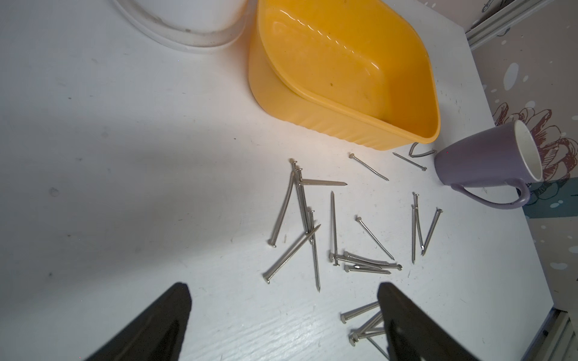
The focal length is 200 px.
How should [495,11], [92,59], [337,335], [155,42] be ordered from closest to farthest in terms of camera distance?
[92,59] < [155,42] < [337,335] < [495,11]

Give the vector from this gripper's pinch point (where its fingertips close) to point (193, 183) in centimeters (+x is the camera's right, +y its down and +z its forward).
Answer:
(-7.7, -4.5, 7.3)

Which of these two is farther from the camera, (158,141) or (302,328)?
(302,328)

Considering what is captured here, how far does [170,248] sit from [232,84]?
0.15m

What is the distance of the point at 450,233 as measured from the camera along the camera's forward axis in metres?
0.33

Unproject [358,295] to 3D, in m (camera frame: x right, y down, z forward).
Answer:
(0.079, 0.122, 0.221)

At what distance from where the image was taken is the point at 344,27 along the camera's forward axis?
0.881 ft

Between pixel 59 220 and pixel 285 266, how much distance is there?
16.4 centimetres

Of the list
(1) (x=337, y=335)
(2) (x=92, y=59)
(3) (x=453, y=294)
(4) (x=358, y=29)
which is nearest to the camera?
(2) (x=92, y=59)

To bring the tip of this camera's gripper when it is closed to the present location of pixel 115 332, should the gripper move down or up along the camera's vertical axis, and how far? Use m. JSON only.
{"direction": "down", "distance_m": 0.043}

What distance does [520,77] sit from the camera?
0.55 metres

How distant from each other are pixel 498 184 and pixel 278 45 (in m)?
0.36

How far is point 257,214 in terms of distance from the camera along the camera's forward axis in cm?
18.8

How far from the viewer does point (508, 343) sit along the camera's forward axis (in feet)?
1.14

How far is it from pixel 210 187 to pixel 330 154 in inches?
5.66

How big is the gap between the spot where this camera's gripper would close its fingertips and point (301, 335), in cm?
12.3

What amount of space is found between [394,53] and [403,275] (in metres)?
0.29

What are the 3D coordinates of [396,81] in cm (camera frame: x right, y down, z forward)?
(17.2, -13.9, 31.5)

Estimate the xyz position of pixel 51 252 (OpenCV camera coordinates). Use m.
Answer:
(-0.143, 0.043, 0.123)

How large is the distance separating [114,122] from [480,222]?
1.871 ft

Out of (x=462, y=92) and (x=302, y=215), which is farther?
(x=462, y=92)

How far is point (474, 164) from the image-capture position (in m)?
0.30

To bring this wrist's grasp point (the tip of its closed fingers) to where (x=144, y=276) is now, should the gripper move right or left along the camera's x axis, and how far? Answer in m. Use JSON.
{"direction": "left", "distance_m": 0.099}

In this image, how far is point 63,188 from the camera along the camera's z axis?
0.13 metres

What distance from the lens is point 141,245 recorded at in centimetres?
14.4

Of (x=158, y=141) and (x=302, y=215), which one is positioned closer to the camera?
(x=158, y=141)

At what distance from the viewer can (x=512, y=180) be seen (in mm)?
274
